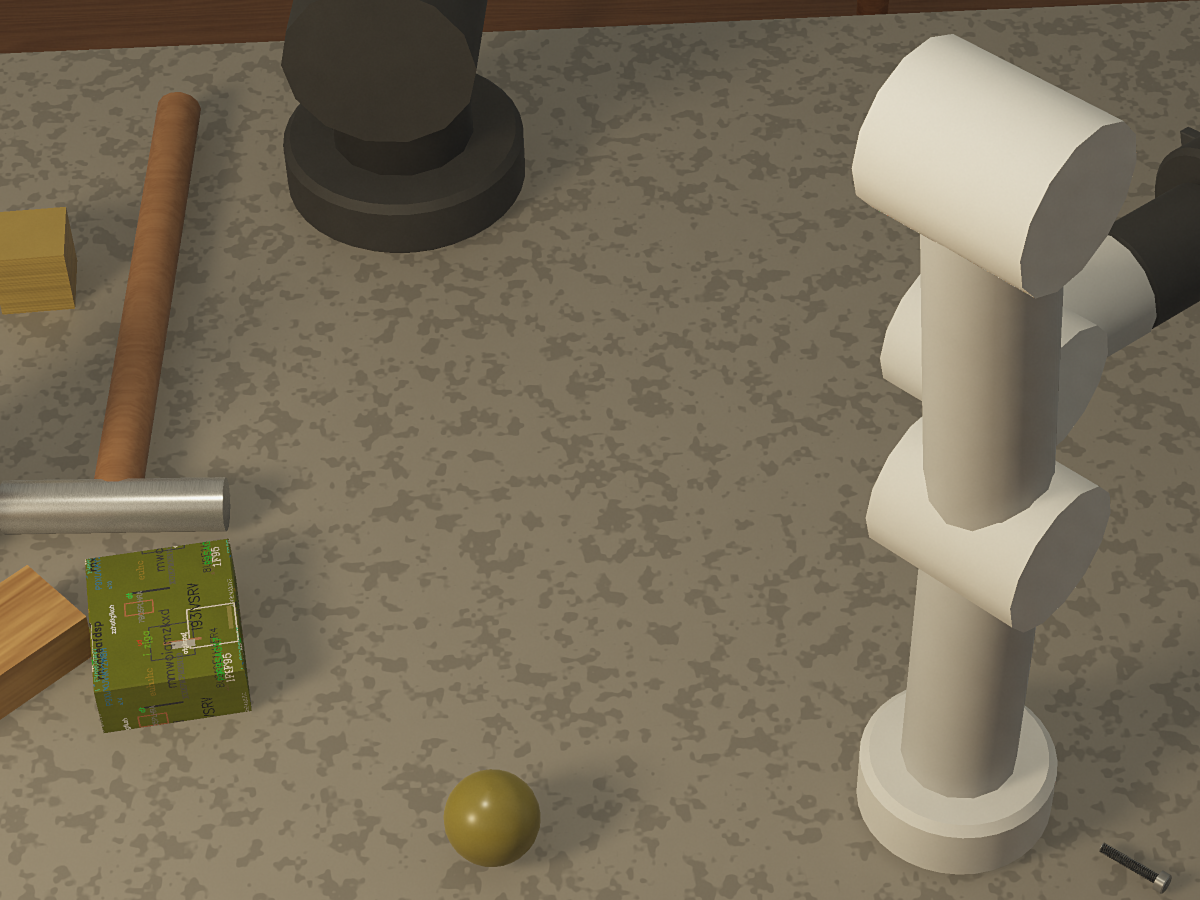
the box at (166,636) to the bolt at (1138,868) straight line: 45 centimetres.
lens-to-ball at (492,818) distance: 120 centimetres.
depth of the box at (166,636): 128 centimetres.
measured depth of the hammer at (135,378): 141 centimetres.
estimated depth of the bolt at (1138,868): 121 centimetres.
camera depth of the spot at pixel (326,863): 123 centimetres.
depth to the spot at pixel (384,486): 139 centimetres.
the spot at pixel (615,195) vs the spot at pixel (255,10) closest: The spot at pixel (615,195).
